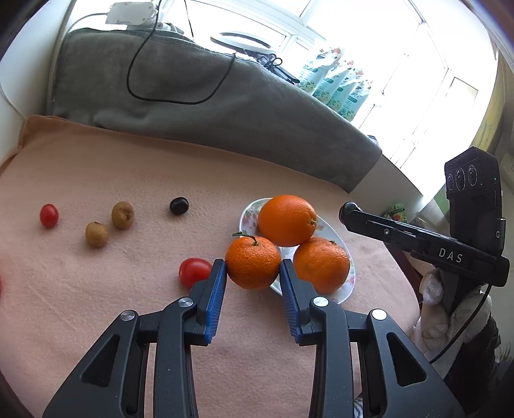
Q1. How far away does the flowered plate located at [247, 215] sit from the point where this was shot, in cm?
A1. approximately 24.9 cm

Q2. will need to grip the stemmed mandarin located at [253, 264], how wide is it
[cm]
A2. approximately 3.3 cm

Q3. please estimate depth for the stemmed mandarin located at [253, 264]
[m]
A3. approximately 0.113 m

